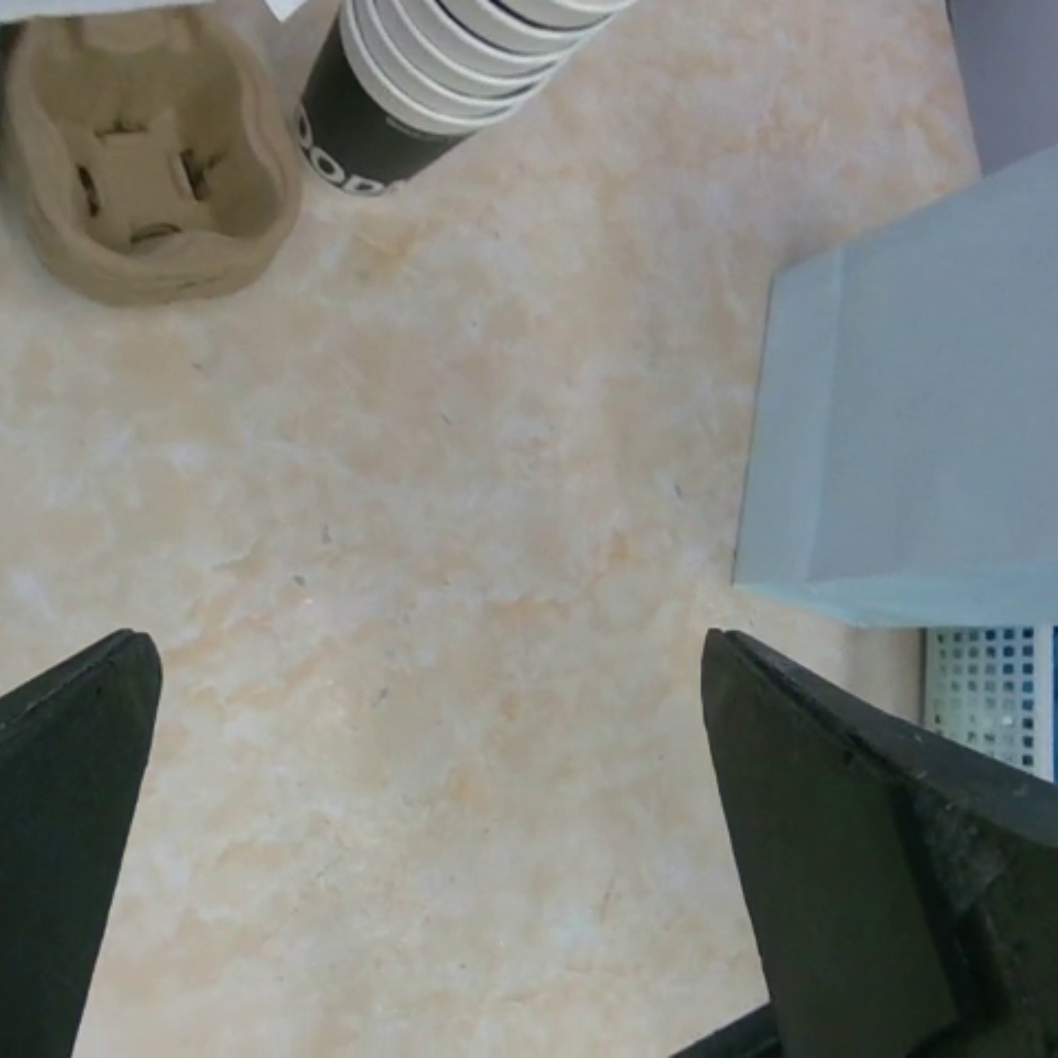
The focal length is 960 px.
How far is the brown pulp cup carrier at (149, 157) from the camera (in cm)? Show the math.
Physical span ≈ 11.0 cm
Opposite edges: (1, 170), (289, 145)
Span in pixels = sqrt((289 - 1)^2 + (170 - 145)^2) = 289 px
Distance from the camera = focal length * physical span / span in pixels = 960 * 11.0 / 289 = 36.5 cm
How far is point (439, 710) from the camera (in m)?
0.476
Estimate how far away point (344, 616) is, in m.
0.458
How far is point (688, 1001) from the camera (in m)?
0.526
